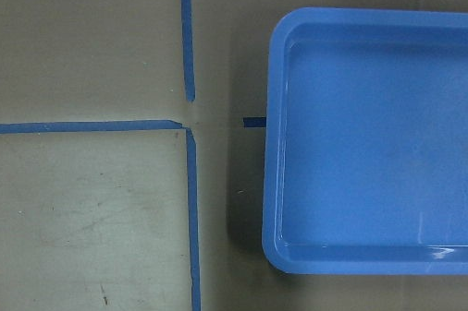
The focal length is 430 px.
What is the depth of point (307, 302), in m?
0.494
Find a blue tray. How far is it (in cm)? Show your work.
Position in the image: (388, 165)
Endpoints: (387, 11), (387, 273)
Span in the image = 273 - 11 = 262 px
Real span: about 26.5 cm
Depth = focal length * real span / span in the image = 430 * 26.5 / 262 = 43.5 cm
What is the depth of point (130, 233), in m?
0.472
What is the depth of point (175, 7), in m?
0.431
